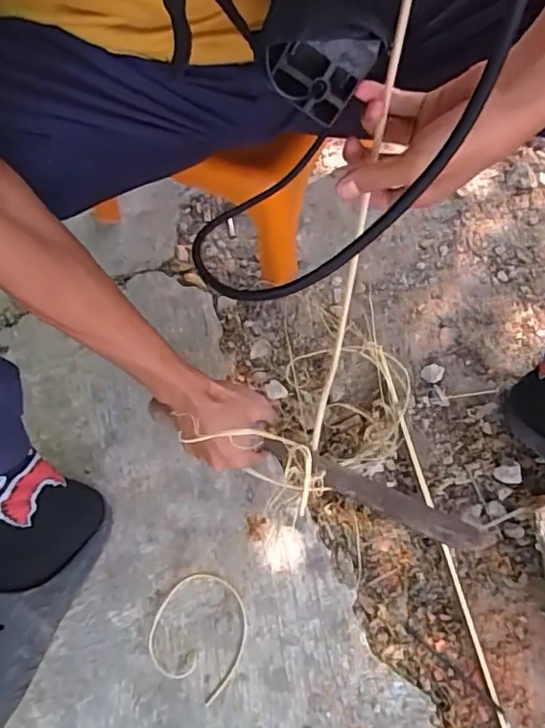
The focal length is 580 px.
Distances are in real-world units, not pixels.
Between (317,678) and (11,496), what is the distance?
396 millimetres

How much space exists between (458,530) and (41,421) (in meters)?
0.53

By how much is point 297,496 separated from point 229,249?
1.285 ft

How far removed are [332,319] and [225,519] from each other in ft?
1.03

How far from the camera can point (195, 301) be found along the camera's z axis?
2.714ft

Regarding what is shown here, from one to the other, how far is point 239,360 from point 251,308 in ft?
0.28

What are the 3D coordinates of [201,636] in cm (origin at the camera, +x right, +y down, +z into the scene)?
(-8.4, 31.8, 67.5)

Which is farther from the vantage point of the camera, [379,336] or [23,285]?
[379,336]

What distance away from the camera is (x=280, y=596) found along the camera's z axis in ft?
2.25

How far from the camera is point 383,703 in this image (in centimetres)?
65.0

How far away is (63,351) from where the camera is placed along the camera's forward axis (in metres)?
0.80

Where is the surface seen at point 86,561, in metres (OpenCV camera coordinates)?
(-0.219, 0.233, 0.682)

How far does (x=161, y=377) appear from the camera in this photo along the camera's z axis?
0.56 meters

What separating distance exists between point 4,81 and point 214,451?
1.281 feet

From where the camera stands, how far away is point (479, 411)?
0.76m

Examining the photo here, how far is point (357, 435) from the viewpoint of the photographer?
2.528ft

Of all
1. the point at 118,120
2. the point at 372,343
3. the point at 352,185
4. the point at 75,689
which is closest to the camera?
the point at 352,185

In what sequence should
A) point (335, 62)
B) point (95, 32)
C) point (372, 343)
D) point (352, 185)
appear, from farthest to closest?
1. point (372, 343)
2. point (95, 32)
3. point (352, 185)
4. point (335, 62)

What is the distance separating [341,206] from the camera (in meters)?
0.89

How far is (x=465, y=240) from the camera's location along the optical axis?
866 mm

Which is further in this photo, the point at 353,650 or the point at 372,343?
the point at 372,343

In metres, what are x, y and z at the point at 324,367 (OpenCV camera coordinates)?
(0.073, 0.005, 0.806)

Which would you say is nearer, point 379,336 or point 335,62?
point 335,62
